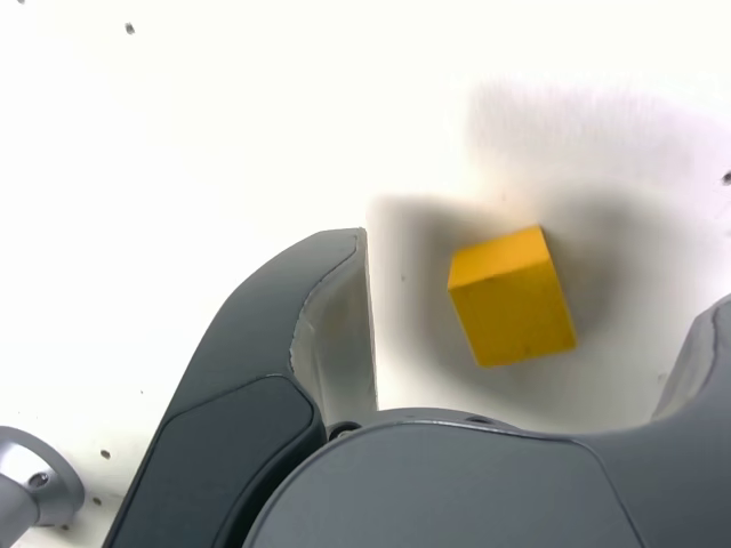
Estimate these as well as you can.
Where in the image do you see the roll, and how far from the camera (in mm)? Not in view.
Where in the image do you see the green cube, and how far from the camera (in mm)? Not in this picture.
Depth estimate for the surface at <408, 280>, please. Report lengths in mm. 224
